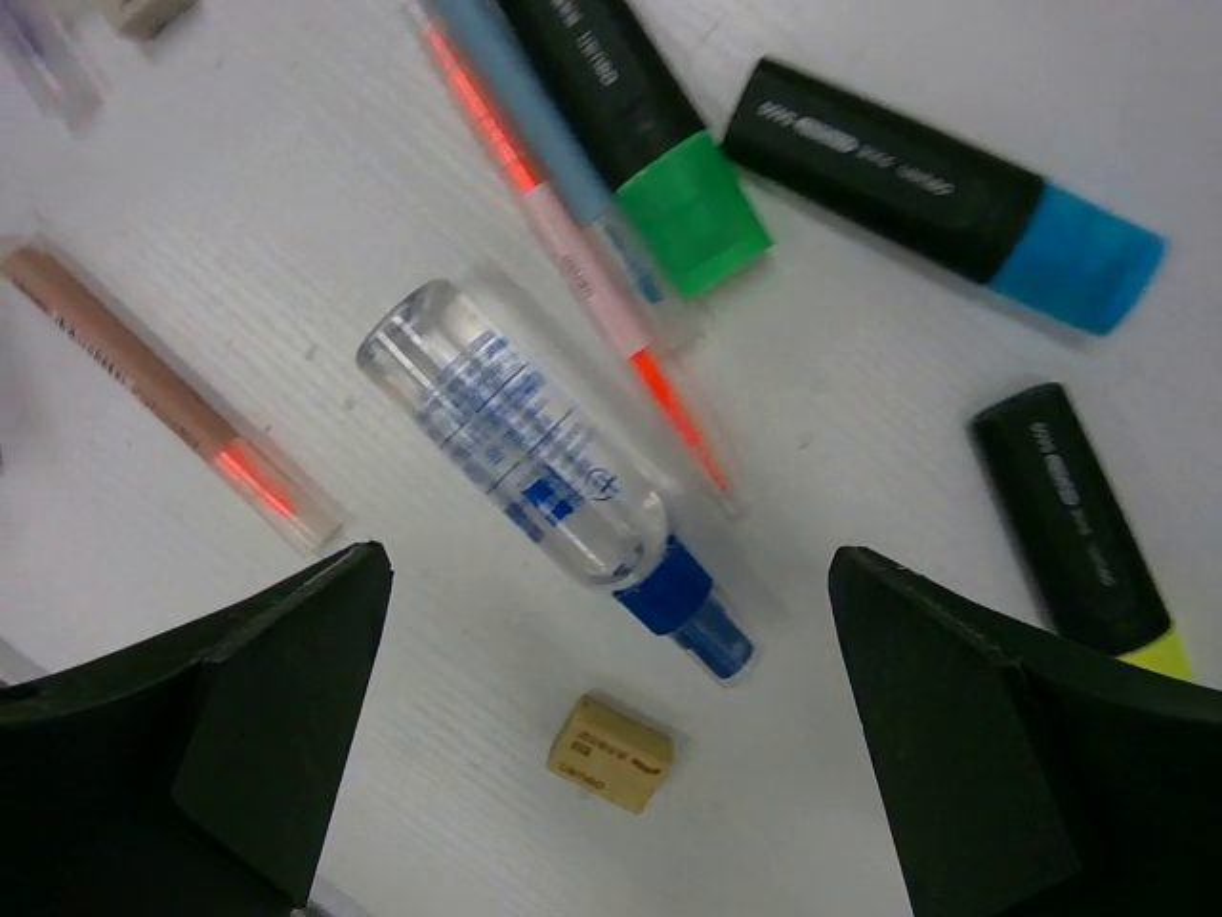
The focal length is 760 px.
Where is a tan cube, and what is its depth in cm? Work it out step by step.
Position in the image: (611, 751)
Edge pixels: (563, 726), (663, 782)
Size in the image = sqrt((663 - 563)**2 + (782 - 726)**2) = 115 px
Real size ~ 3.4 cm
Distance = focal length * real size / size in the image = 760 * 3.4 / 115 = 22.5 cm
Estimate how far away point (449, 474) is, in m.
0.21
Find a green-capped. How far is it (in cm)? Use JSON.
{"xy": [640, 134], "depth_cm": 17.3}
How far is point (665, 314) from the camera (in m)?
0.20
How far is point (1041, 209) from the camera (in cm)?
17.0
